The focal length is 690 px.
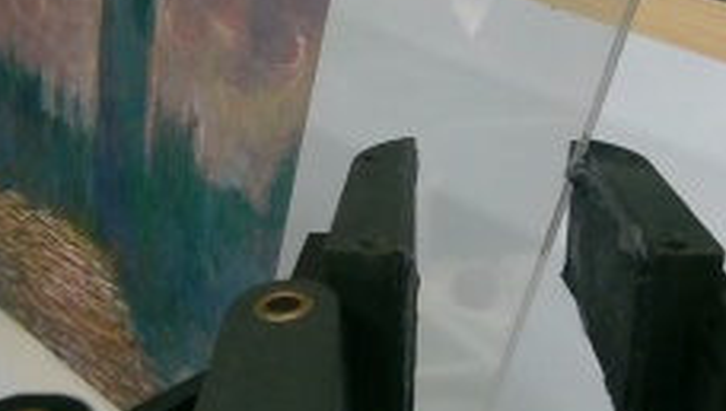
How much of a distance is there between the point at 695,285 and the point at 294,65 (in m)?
0.07

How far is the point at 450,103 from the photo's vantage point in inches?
3.76

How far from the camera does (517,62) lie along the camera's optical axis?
3.49 inches

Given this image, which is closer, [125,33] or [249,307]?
[249,307]

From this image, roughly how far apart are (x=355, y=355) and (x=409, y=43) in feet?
0.15

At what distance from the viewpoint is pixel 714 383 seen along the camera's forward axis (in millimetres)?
69

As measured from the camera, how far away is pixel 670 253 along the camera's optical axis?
69mm

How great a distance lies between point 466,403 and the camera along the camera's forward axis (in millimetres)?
107

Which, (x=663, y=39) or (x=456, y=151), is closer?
(x=456, y=151)

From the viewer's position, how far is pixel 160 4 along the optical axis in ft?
0.44

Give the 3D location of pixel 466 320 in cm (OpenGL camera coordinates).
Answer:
(1.6, -1.7, -10.3)

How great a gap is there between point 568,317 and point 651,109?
0.475 ft

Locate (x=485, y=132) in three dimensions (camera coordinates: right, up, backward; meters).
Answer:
(0.017, 0.010, -0.094)

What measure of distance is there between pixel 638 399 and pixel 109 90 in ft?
0.43

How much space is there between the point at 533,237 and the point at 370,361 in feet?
0.10

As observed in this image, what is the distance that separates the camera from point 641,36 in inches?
16.10

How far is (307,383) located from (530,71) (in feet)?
0.17

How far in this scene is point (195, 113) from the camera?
13.7cm

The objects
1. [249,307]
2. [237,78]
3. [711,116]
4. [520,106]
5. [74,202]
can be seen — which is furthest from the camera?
[711,116]

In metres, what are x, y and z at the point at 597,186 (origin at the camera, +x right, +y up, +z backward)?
(0.030, 0.002, -0.086)

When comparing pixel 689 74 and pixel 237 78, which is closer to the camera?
pixel 237 78

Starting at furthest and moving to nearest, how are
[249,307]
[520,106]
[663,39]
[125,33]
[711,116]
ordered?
[663,39] → [711,116] → [125,33] → [520,106] → [249,307]

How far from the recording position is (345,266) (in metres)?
0.07
